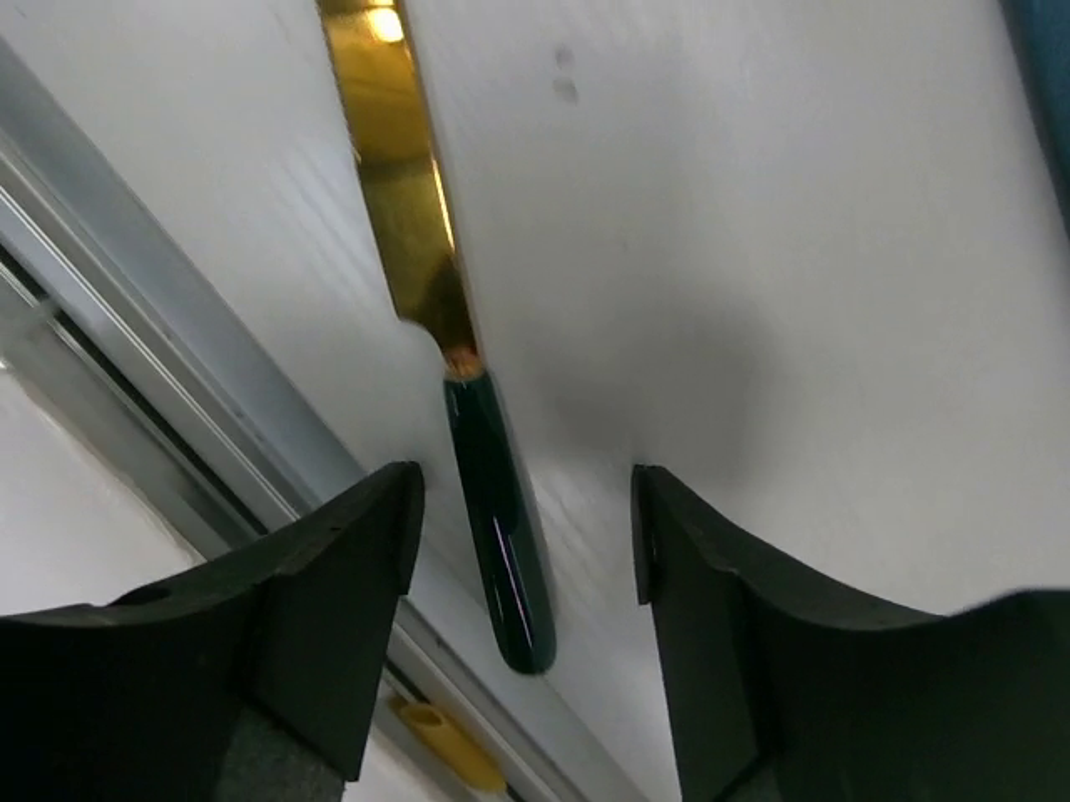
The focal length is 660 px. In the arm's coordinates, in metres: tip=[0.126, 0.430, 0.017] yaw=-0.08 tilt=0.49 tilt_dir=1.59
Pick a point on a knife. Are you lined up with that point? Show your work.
Knife: pixel (365, 34)
Spot straight below the gripper: (524, 480)
Offset right in the image ≈ -0.026 m
Offset up in the image ≈ 0.089 m
Image right, in the arm's axes = (cos(yaw), sin(yaw)) = (cos(-0.08), sin(-0.08)) = (0.997, -0.080)
Image up, in the arm's axes = (-sin(yaw), cos(yaw)) = (0.080, 0.997)
Move = offset right × image right + offset up × image up = -0.026 × (0.997, -0.080) + 0.089 × (0.080, 0.997) = (-0.019, 0.091) m
Target = tip + move = (0.126, 0.430) + (-0.019, 0.091) = (0.107, 0.521) m
Length of the move = √((-0.019)² + 0.091²) = 0.093 m
Lined up (within 0.02 m)? 0.093 ≥ 0.02, so no
